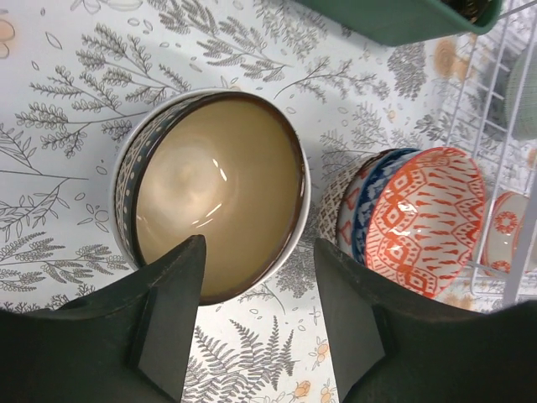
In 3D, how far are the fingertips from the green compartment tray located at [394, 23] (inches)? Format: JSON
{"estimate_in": 8.4}
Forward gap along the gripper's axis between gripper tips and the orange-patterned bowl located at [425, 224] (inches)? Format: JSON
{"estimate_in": 3.3}
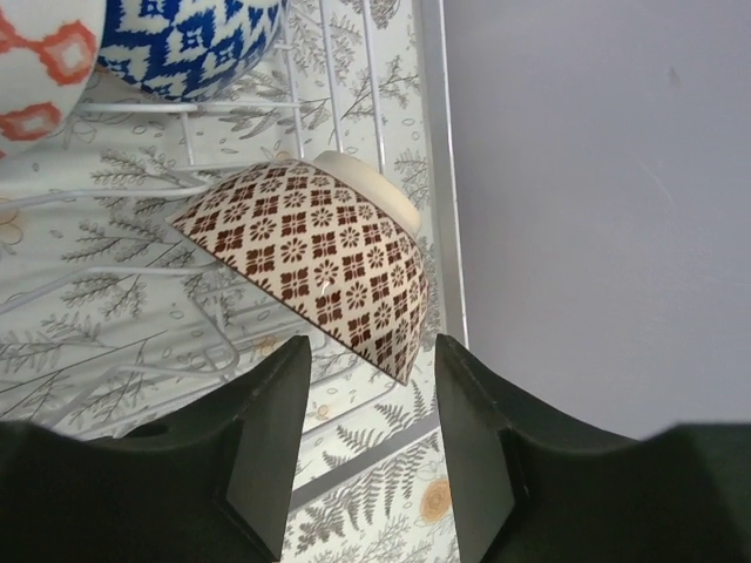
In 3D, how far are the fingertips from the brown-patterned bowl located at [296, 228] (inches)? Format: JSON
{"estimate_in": 1.8}
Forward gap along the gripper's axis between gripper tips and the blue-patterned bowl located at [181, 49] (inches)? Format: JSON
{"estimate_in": 3.0}
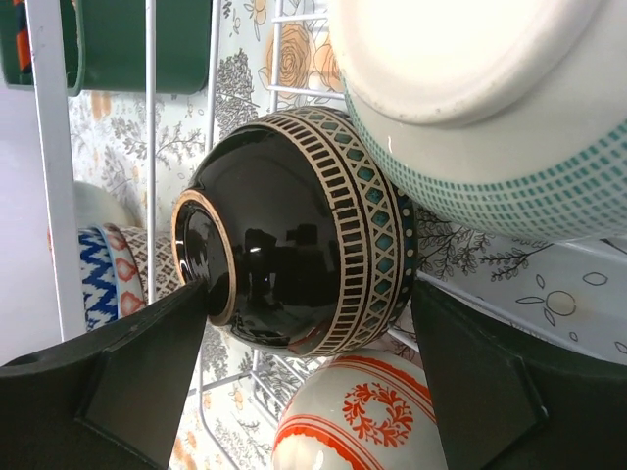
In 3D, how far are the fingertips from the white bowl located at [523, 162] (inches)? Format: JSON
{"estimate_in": 3.7}
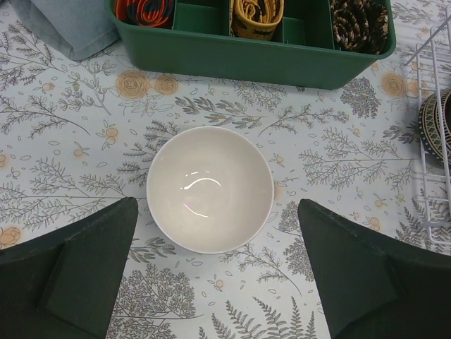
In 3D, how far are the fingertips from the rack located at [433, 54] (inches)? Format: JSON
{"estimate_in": 16.1}
